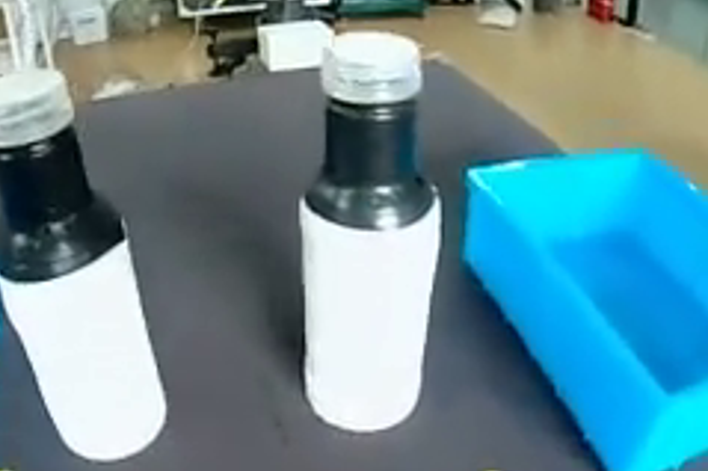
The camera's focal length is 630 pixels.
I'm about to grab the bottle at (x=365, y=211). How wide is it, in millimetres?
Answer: 60 mm
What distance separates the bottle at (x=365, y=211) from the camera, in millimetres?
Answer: 257 mm
